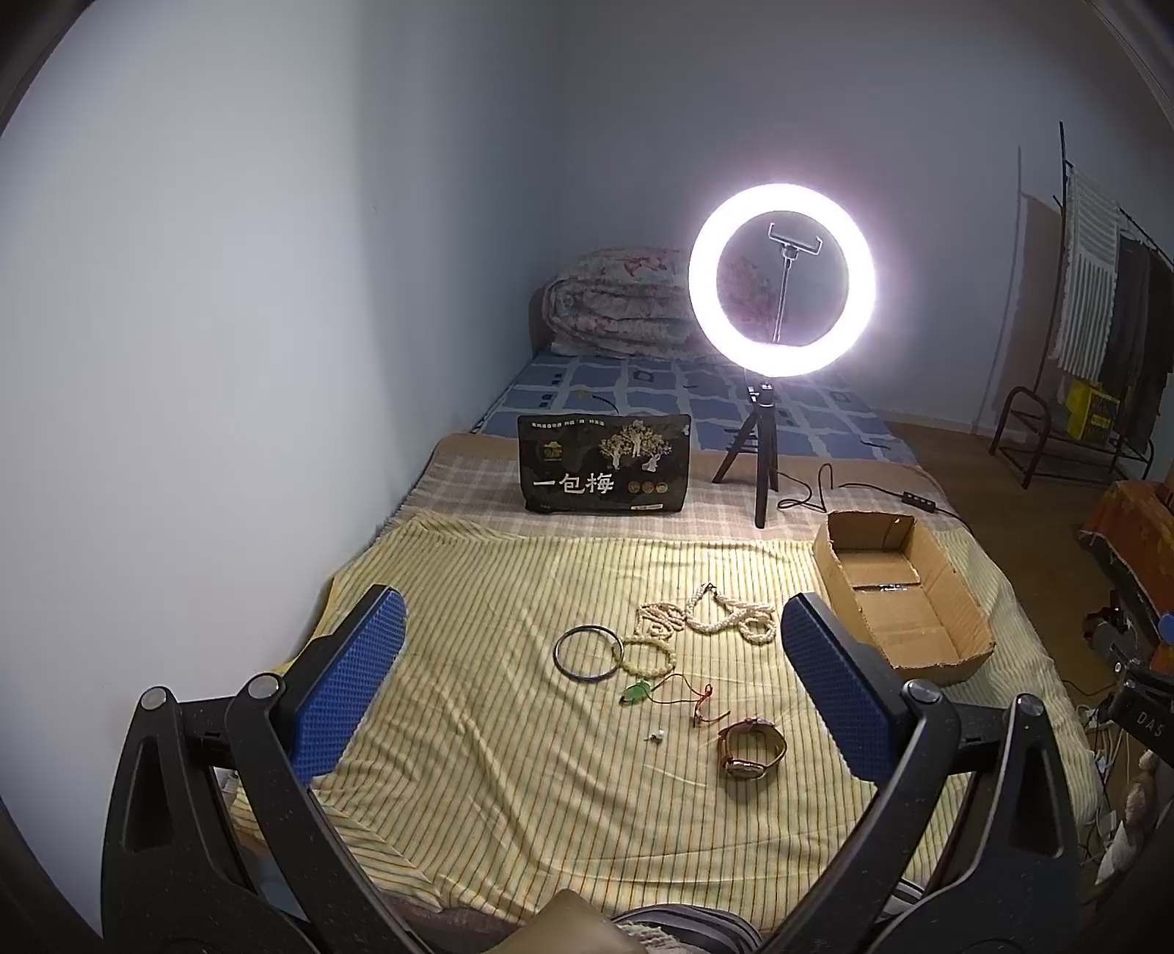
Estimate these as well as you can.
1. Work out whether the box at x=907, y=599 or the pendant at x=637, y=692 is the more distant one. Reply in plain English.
Of the box at x=907, y=599 and the pendant at x=637, y=692, the camera is farther from the box.
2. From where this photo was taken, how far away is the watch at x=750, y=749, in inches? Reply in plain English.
The watch at x=750, y=749 is at a depth of 13.3 inches.
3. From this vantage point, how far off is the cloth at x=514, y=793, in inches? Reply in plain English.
In camera coordinates, the cloth at x=514, y=793 has a depth of 12.0 inches.
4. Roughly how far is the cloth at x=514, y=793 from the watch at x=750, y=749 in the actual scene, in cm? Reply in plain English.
distance from the cloth at x=514, y=793 to the watch at x=750, y=749 is roughly 21.5 centimetres
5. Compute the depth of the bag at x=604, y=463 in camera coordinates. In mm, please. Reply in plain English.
Looking through the camera, the bag at x=604, y=463 is about 634 millimetres away.
